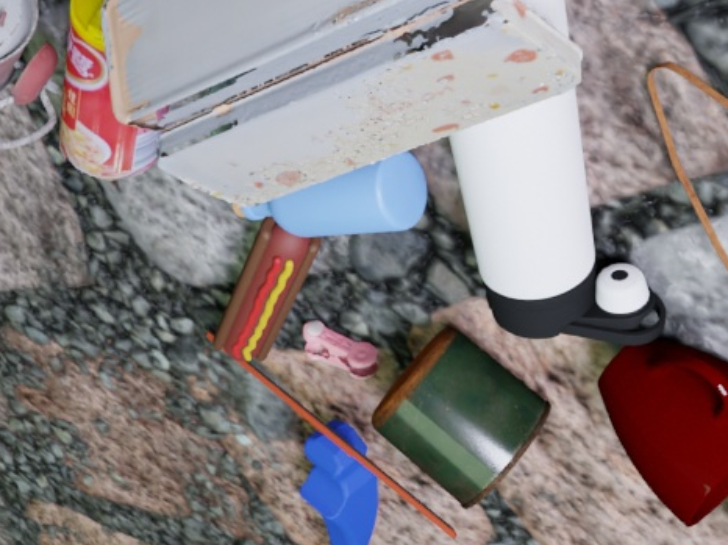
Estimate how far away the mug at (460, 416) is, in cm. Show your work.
Opposite edges: (405, 368), (517, 461)
True size ≈ 9.2 cm
Apparent size = sqrt((517 - 405)^2 + (461 - 368)^2) = 146 px
Focal length ≈ 1430 px
Distance from the camera = focal length * true size / apparent size = 1430 * 9.2 / 146 = 90.1 cm
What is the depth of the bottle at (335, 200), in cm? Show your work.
Opposite edges: (243, 216), (416, 158)
True size ≈ 11.0 cm
Apparent size = sqrt((416 - 243)^2 + (216 - 158)^2) = 182 px
Distance from the camera = focal length * true size / apparent size = 1430 * 11.0 / 182 = 86.4 cm
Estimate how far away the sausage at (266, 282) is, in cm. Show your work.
Opposite edges: (292, 234), (237, 360)
True size ≈ 9.2 cm
Apparent size = sqrt((292 - 237)^2 + (360 - 234)^2) = 137 px
Distance from the camera = focal length * true size / apparent size = 1430 * 9.2 / 137 = 96.0 cm
